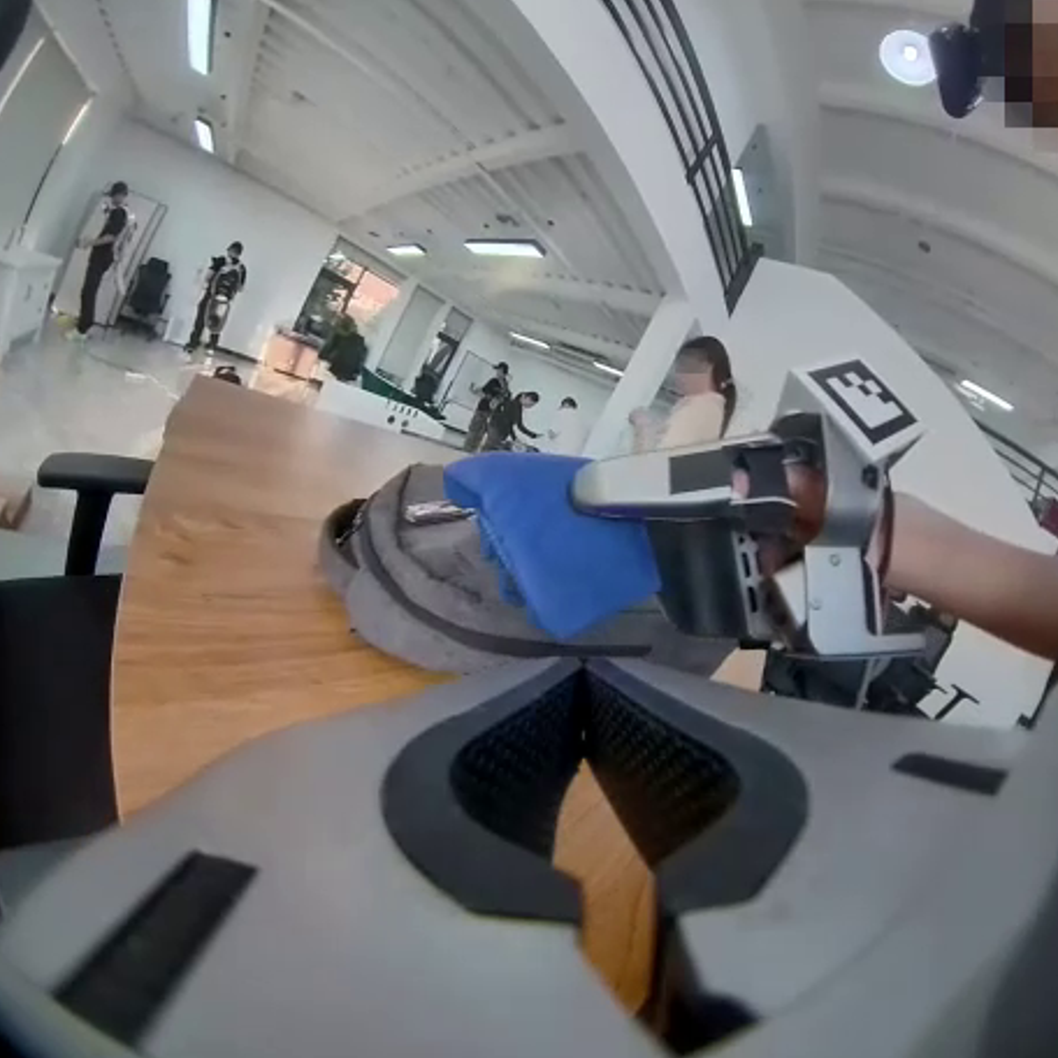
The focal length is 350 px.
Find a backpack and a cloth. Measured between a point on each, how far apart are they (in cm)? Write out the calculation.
Backpack: at (421, 590), depth ≈ 22.8 cm
Cloth: at (576, 569), depth ≈ 16.4 cm
Offset across the image ≈ 11.5 cm
Depth offset = 22.8 − 16.4 = 6.4 cm
Total distance = √(offset across the image² + depth offset²) = √(11.5² + 6.4²) = 13.2 cm
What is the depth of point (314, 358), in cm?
408.9
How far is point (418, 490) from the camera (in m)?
0.38
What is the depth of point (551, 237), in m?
2.86
